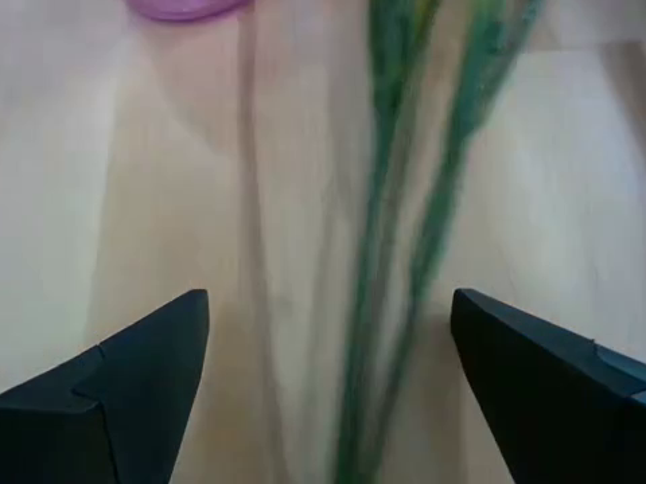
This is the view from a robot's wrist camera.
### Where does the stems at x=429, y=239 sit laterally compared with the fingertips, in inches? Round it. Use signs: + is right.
1

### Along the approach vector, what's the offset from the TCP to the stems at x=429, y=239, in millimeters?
15

